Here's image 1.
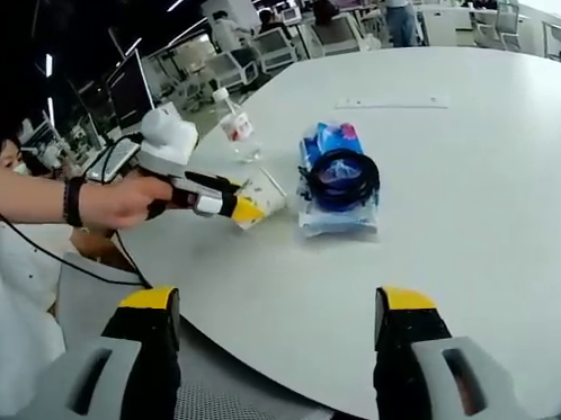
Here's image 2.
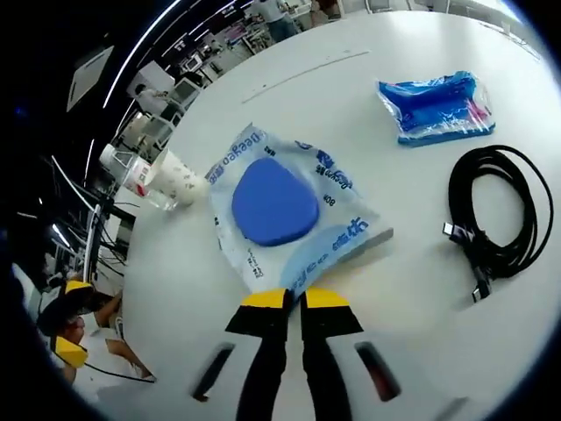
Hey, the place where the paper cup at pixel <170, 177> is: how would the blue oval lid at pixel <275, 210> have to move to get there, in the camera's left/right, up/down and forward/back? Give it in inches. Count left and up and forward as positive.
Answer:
5.9, 1.6, 2.3
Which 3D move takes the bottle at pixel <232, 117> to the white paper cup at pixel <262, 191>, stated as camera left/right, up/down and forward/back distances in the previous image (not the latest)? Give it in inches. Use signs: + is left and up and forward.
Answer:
-2.6, -5.7, -5.4
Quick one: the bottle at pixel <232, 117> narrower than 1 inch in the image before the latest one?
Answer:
nope
